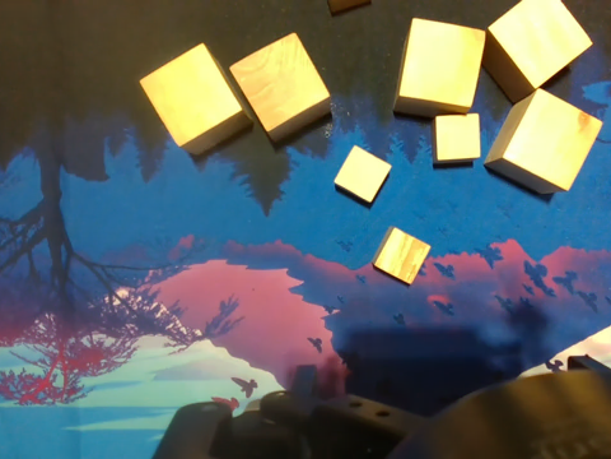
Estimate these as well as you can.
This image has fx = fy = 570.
Please report the distance between the lens and the spot at (233, 189). Use cm.
=> 42.9 centimeters
How far off is the spot at (233, 189) from the spot at (563, 47) (cm)?
=> 24.4 centimeters
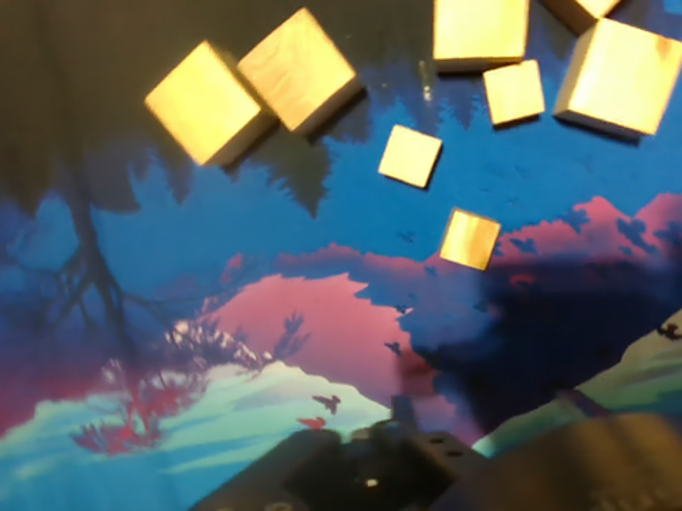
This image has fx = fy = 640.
Please report the distance between the lens and the spot at (104, 439). Use cm.
=> 47.4 centimeters
How far off is the spot at (104, 439) from the spot at (658, 293) (cm)?
=> 39.4 centimeters
